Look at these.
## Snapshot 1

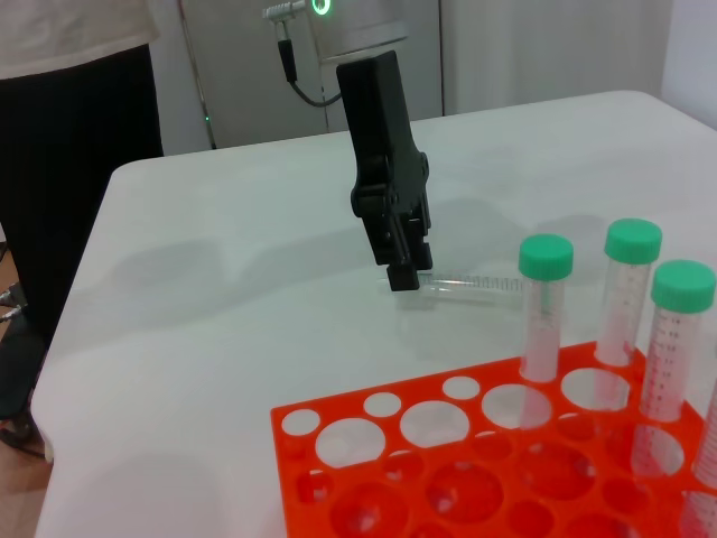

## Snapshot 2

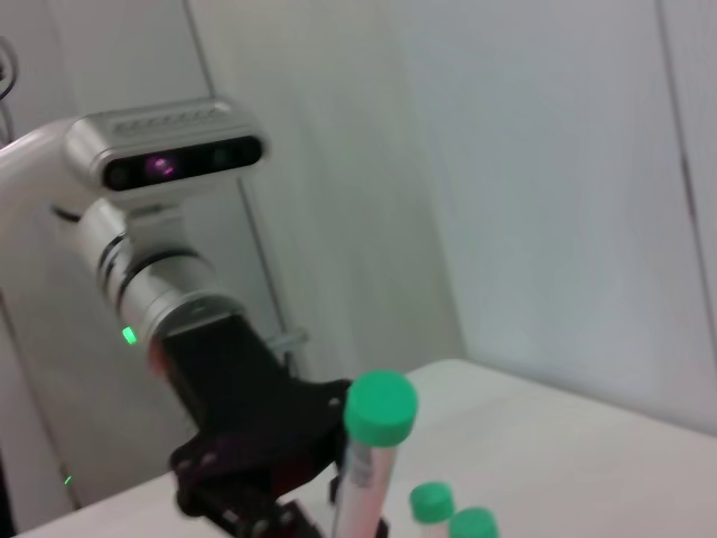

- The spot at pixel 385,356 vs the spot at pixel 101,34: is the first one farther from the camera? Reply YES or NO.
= NO.
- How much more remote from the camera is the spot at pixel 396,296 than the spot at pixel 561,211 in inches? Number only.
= 21.2
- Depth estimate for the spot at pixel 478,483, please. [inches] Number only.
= 23.1
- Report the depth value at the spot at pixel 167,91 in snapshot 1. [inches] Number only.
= 64.8
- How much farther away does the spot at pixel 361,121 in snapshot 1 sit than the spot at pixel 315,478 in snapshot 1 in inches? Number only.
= 4.7
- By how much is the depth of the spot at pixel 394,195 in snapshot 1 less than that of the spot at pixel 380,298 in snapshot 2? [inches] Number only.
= 32.0
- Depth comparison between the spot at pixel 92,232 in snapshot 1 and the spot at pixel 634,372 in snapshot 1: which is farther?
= spot at pixel 92,232 in snapshot 1
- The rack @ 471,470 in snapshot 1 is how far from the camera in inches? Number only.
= 10.8
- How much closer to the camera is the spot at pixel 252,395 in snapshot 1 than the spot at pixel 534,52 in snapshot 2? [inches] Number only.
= 7.5
